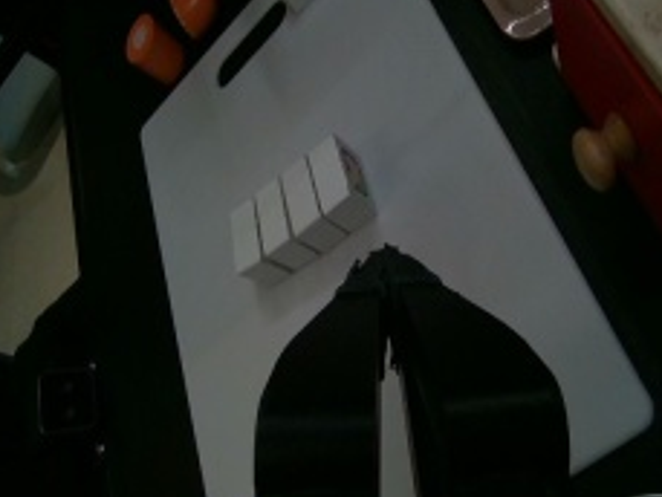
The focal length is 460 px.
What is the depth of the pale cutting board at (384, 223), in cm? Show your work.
Real size ≈ 27.9 cm
Edge pixels: (178, 337), (509, 154)
Size in pixels = √((509 - 178)² + (337 - 154)²) = 378 px
Depth = focal length × real size / size in pixels = 460 × 27.9 / 378 = 34.0 cm
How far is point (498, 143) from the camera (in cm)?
27.9
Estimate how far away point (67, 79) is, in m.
0.561
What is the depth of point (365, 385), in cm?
7.6
